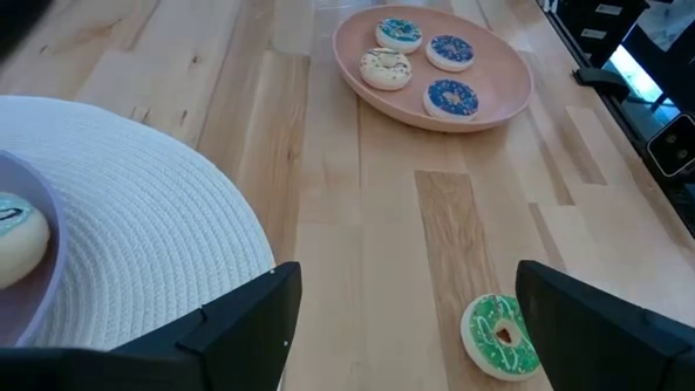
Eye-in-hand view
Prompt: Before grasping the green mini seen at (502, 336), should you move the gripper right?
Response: yep

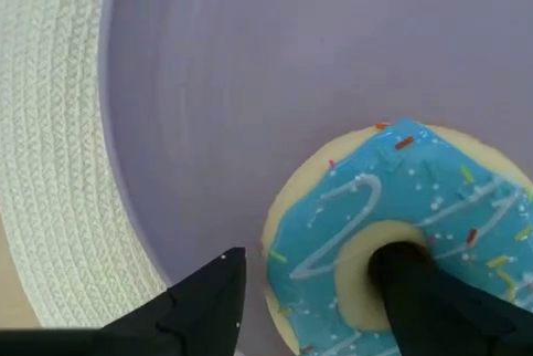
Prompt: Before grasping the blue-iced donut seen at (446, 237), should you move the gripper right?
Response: yep

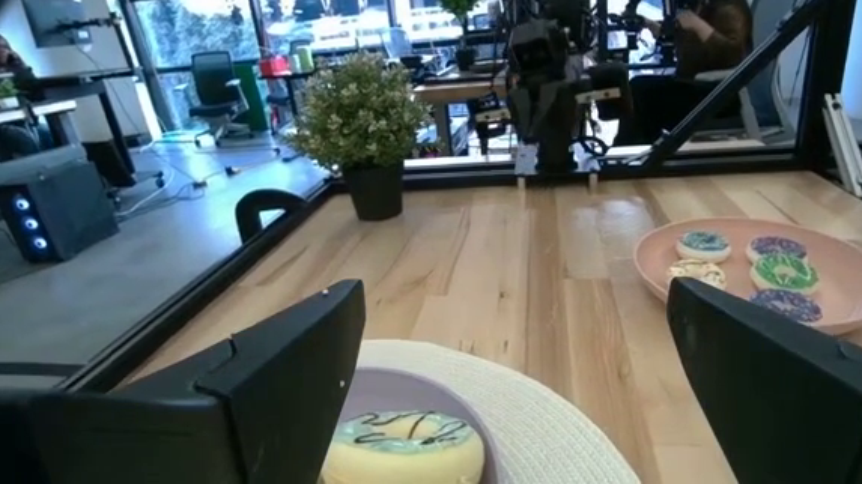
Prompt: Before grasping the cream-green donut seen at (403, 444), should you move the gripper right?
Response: nope

